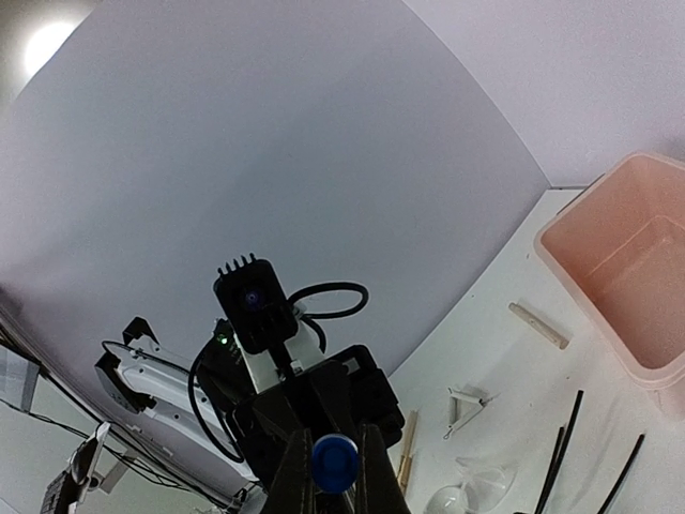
Estimate the camera's range to the surface at x=33, y=162.

about 52.8 centimeters

Please give distance of the surface at x=599, y=245 from the surface at x=138, y=354.

about 61.7 centimeters

I need to know: is the surface at x=96, y=319 nearer the camera than the surface at x=138, y=354 is?

no

How far is the surface at x=162, y=179 from where the picture was taken?

about 59.5 centimeters

Who is nearer to the camera, the surface at x=63, y=412 or the surface at x=599, y=245?

the surface at x=599, y=245

Please give distance of the surface at x=33, y=162 from the surface at x=162, y=179.

about 28.5 centimeters

please estimate depth for the surface at x=69, y=222

about 56.2 centimeters

